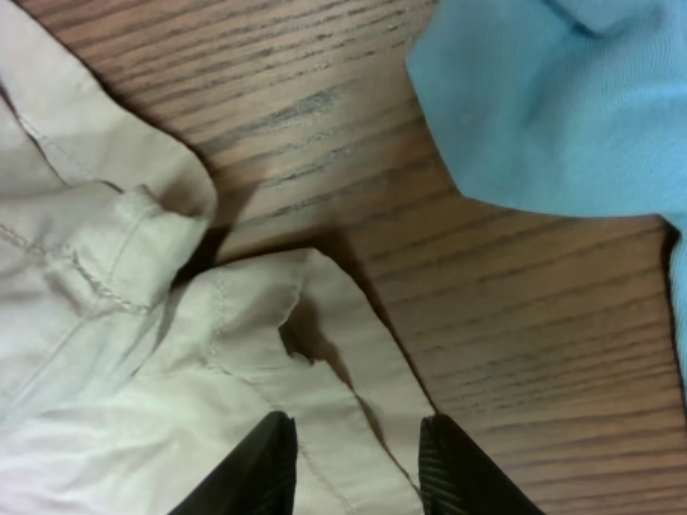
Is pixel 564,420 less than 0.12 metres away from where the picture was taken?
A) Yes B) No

B

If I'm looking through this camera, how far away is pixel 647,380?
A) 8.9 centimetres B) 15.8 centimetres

B

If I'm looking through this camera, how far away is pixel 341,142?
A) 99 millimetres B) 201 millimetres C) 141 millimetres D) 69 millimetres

C

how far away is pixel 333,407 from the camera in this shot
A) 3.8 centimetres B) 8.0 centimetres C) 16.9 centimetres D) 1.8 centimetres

C

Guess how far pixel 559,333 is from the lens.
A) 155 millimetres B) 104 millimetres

A

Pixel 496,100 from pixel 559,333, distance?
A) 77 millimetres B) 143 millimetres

A

